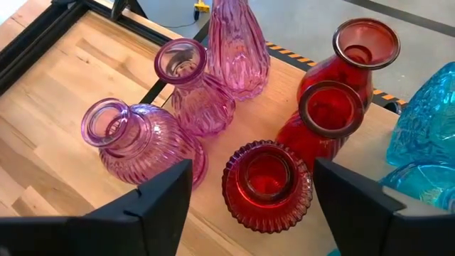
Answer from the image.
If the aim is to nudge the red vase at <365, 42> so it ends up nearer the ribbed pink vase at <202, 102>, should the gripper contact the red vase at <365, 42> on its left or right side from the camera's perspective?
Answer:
Right
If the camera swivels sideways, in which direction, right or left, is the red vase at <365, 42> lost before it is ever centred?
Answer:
Left
